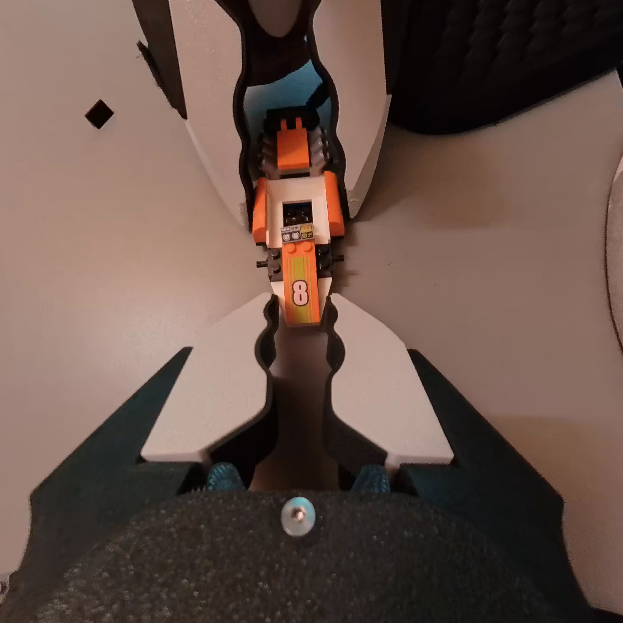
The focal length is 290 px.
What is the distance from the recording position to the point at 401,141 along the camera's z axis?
18.2cm

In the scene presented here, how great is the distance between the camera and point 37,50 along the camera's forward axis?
0.710ft

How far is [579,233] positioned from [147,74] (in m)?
0.294

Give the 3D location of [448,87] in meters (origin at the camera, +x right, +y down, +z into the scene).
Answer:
(0.077, -0.126, 0.168)

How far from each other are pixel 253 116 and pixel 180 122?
49 mm

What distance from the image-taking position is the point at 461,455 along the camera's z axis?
6.3 centimetres

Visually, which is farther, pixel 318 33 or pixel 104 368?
pixel 104 368

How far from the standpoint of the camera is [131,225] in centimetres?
17.2

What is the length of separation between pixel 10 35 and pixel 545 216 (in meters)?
0.403

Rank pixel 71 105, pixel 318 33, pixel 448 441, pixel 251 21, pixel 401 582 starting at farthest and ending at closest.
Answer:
pixel 71 105
pixel 251 21
pixel 318 33
pixel 448 441
pixel 401 582

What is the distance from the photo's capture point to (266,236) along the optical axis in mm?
150

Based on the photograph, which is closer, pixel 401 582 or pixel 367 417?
pixel 401 582

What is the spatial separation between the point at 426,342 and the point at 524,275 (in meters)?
0.064

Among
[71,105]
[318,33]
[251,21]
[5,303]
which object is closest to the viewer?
[318,33]

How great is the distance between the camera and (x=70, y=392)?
14.5 cm

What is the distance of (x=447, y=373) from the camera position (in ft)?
0.467

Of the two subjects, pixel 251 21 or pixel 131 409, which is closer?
pixel 131 409

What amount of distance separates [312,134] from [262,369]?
13.7 cm

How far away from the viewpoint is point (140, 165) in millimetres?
184

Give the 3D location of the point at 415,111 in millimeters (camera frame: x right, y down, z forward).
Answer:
(61, -117, 174)

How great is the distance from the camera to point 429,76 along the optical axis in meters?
0.170

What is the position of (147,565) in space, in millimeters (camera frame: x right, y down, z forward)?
(-25, 38, 41)

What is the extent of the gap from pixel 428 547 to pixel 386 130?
20.7cm
